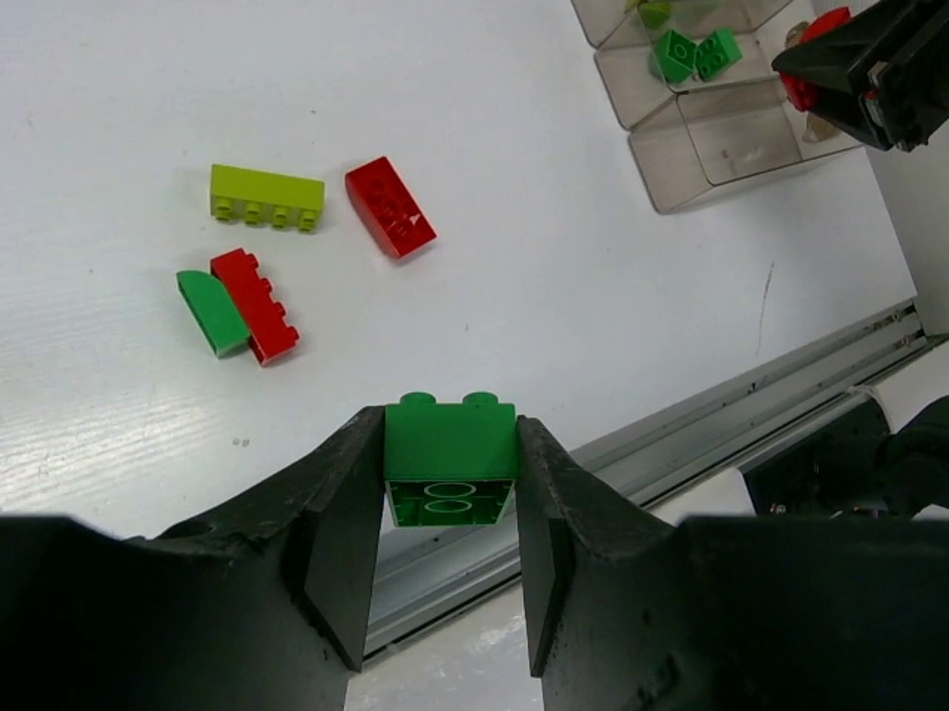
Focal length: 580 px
- the dark green brick at (x=448, y=464) compared to the red brick at (x=389, y=208), nearer: dark green brick
- the yellow-green brick at (x=269, y=197) z distance from camera (inches): 13
- distance camera to the metal rail (inches): 20
